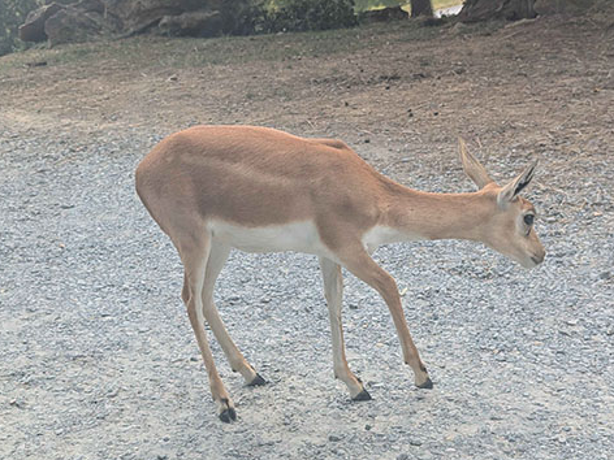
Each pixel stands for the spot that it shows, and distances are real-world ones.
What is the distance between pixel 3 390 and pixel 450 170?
192 inches

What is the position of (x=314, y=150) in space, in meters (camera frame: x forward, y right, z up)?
(4.74, 0.04, 0.39)

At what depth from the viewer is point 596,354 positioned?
5210 millimetres

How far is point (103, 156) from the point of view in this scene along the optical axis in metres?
11.1

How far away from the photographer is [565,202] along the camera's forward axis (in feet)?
25.2

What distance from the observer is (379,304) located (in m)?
6.23

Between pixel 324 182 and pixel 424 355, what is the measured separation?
1.34m

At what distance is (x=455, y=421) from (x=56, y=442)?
6.33 feet

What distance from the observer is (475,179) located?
16.2 feet

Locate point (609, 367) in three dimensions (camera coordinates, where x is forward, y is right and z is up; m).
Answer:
(5.04, 1.60, -0.72)

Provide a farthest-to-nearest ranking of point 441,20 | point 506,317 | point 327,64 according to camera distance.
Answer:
point 441,20 → point 327,64 → point 506,317

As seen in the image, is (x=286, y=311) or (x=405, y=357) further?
(x=286, y=311)

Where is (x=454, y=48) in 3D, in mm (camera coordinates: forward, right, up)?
(14685, 2266, 2785)

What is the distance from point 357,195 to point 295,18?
633 inches

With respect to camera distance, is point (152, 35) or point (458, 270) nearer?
point (458, 270)

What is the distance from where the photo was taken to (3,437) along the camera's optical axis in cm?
477

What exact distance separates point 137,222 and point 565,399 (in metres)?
4.84

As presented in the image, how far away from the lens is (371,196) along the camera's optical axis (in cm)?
465

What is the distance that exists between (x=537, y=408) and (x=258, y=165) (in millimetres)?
1801

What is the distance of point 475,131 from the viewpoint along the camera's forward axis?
32.8 feet

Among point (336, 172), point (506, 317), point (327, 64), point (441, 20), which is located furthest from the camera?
point (441, 20)

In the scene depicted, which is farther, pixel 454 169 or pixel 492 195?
pixel 454 169

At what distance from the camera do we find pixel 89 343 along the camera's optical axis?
234 inches
